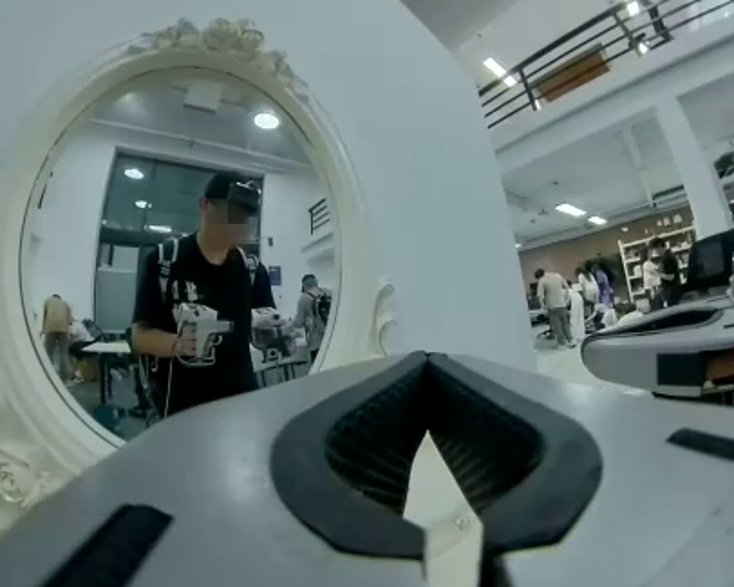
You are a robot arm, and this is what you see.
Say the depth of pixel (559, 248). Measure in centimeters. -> Approx. 430.3 centimeters.
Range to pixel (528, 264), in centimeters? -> Approx. 463.5 centimeters.
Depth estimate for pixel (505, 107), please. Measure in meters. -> Approx. 2.397 meters.
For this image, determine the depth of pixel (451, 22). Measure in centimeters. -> Approx. 272.0 centimeters.
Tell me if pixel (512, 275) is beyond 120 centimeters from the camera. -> No.
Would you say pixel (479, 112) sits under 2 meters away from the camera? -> Yes.
